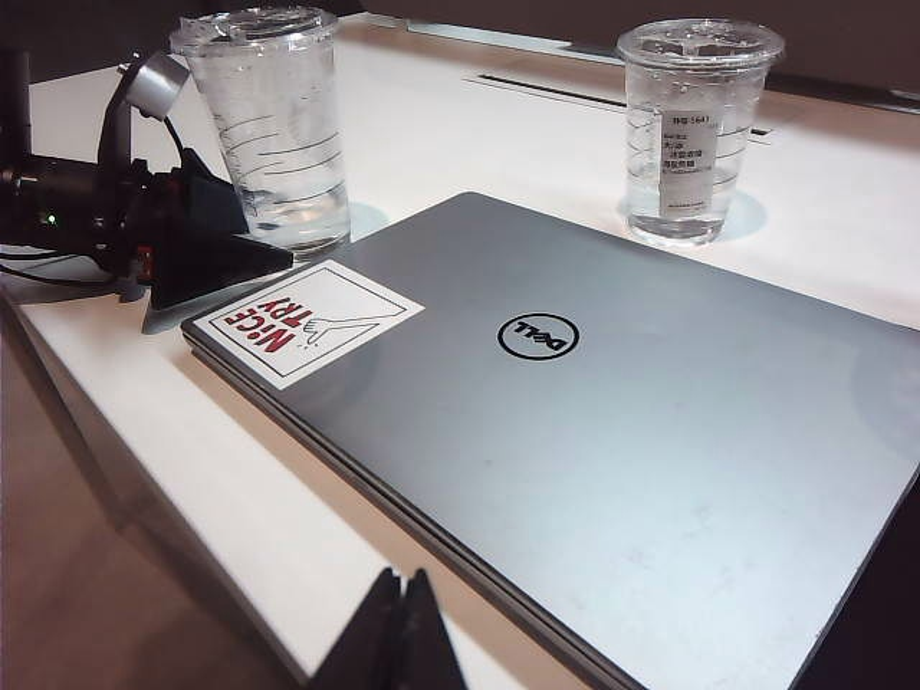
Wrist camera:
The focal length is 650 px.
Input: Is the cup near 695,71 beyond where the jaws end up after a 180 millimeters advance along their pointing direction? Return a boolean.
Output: true
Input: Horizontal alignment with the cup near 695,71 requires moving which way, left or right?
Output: right
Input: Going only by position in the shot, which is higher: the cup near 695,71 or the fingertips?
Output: the cup near 695,71
